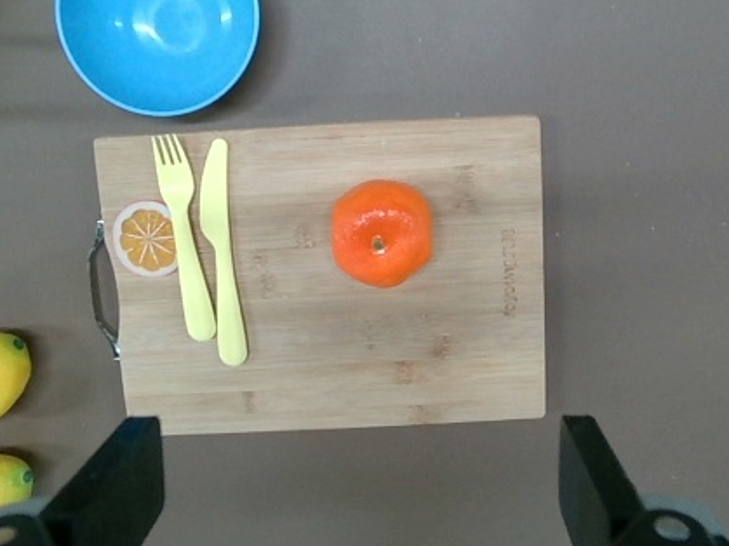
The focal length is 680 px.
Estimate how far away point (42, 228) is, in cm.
51.9
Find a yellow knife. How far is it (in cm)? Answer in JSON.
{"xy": [213, 190], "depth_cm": 50.0}
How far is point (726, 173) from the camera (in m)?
0.52
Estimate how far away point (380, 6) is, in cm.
49.5
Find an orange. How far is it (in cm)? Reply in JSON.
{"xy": [383, 242], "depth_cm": 45.1}
